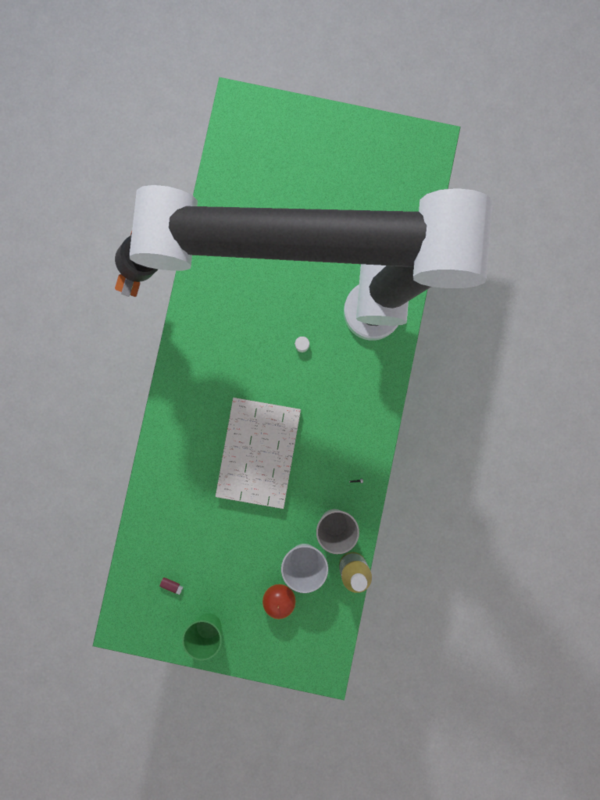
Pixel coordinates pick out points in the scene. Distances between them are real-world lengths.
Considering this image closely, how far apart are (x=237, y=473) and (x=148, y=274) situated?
1.450 feet

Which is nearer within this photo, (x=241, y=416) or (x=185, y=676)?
(x=241, y=416)

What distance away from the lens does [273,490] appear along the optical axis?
122.3cm

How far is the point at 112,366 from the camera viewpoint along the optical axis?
1.921 m

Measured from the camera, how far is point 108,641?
123.7 cm

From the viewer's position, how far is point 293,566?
4.067 feet

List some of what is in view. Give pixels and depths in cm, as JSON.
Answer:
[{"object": "bottle", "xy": [355, 572], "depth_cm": 112.8}, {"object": "book", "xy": [258, 453], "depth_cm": 122.7}]

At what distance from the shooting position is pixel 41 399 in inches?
75.44

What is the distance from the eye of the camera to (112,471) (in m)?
1.906

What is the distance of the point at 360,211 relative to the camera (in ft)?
2.592

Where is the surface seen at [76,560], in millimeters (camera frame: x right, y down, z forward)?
(-719, 516, 1893)

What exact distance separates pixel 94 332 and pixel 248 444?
3.123ft

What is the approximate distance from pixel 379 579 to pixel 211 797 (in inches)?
34.00

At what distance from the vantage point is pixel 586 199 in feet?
6.385

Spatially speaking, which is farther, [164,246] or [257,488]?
[257,488]

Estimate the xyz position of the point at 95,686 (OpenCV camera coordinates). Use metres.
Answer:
(-0.650, 0.911, 1.875)

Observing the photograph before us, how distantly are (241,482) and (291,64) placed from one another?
4.896 feet

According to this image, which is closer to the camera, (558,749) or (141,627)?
(141,627)
